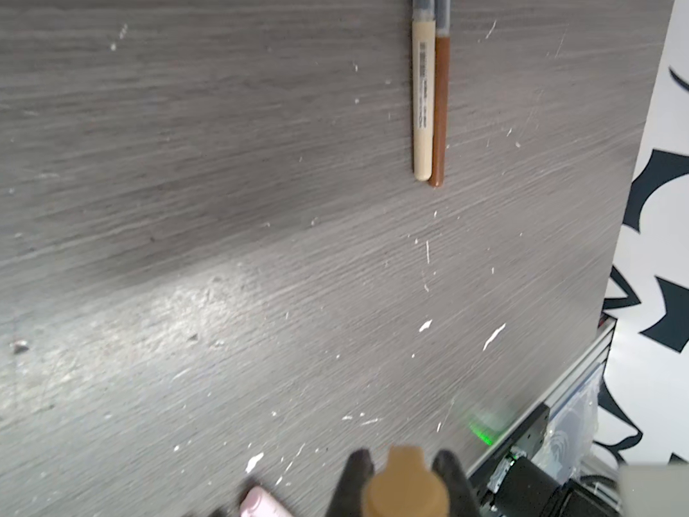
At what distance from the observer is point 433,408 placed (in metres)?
0.358

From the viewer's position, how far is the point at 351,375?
276 mm

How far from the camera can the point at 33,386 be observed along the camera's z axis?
0.168 metres

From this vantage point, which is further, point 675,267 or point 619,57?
point 675,267

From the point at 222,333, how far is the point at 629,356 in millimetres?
673

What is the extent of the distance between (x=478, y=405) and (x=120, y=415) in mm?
326

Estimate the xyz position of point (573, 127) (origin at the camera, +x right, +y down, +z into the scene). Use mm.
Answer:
(206, -110, 358)

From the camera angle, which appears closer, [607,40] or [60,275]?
[60,275]

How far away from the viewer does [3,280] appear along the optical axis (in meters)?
0.152

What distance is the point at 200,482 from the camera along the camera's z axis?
23.0 centimetres

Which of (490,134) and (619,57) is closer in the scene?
(490,134)

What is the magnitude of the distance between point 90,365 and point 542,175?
0.333 meters

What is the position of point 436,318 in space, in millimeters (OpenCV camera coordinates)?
(71, 41, 317)

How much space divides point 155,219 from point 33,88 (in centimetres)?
5.2

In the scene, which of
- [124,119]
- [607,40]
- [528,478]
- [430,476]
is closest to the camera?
[430,476]

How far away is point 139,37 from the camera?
5.85 inches

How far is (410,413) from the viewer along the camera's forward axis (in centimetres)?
33.8

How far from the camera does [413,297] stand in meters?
0.290

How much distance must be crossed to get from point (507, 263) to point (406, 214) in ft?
0.485

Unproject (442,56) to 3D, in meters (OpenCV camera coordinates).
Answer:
(0.053, -0.100, 0.218)

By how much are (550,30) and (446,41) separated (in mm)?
130

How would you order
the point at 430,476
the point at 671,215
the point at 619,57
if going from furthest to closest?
1. the point at 671,215
2. the point at 619,57
3. the point at 430,476

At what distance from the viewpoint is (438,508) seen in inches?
2.74
